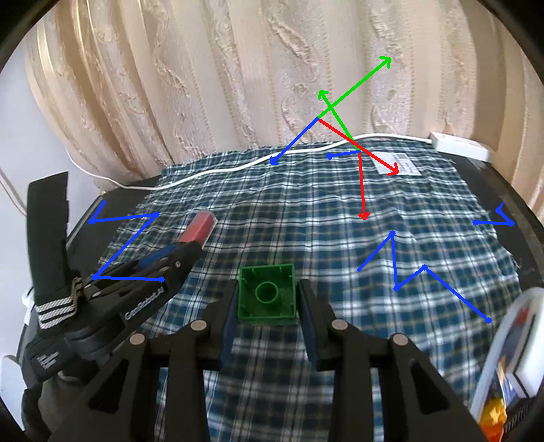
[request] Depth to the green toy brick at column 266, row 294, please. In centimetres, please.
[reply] The distance between the lens and the green toy brick at column 266, row 294 is 11.6 centimetres.
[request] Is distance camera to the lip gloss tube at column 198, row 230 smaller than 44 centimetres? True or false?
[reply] true
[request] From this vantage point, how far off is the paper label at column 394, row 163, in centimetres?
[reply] Looking through the camera, the paper label at column 394, row 163 is about 29.6 centimetres away.
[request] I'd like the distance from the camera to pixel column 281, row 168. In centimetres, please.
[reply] The picture puts pixel column 281, row 168 at a depth of 35.3 centimetres.
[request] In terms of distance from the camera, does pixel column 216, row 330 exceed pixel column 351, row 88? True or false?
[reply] false
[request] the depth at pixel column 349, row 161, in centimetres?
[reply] From the viewpoint of this photo, pixel column 349, row 161 is 32.7 centimetres away.
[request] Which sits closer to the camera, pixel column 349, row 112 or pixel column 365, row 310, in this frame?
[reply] In the comparison between pixel column 349, row 112 and pixel column 365, row 310, the closer to the camera is pixel column 365, row 310.
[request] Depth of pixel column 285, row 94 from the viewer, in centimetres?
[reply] The depth of pixel column 285, row 94 is 32.7 centimetres.
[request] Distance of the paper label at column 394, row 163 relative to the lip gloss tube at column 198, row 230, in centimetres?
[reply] The Euclidean distance from the lip gloss tube at column 198, row 230 to the paper label at column 394, row 163 measures 32.3 centimetres.
